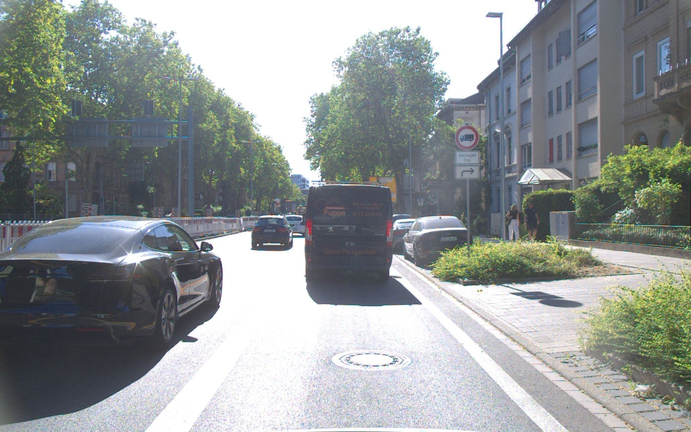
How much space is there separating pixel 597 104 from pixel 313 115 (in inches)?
2007

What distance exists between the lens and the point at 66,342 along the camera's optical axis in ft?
17.0

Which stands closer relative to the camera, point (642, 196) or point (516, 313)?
point (516, 313)

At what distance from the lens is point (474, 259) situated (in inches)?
547

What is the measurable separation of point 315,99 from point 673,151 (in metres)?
60.2

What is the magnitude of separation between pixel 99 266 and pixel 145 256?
967 mm

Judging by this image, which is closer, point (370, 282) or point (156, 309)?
point (156, 309)

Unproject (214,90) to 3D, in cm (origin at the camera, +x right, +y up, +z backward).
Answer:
(-1741, 1479, -7383)

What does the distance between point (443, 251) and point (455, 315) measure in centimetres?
650

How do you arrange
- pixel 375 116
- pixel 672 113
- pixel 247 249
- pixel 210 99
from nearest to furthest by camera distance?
pixel 672 113
pixel 247 249
pixel 375 116
pixel 210 99

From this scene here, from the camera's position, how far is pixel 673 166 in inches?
739

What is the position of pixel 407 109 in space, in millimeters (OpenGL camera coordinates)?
(4928, 8533, -50435)

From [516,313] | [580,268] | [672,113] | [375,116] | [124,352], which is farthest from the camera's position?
[375,116]

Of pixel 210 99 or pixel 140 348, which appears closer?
pixel 140 348

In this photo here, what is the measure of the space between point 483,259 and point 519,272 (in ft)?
3.59

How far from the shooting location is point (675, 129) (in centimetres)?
2282

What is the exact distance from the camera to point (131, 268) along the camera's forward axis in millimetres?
5699

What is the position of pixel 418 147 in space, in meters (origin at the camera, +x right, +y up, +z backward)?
(6.52, 5.96, -56.06)

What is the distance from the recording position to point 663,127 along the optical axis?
2449cm

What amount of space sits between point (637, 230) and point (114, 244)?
16.9 meters

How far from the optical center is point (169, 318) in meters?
6.83

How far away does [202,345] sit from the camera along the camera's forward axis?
6888 mm

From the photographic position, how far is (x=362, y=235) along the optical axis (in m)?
12.8
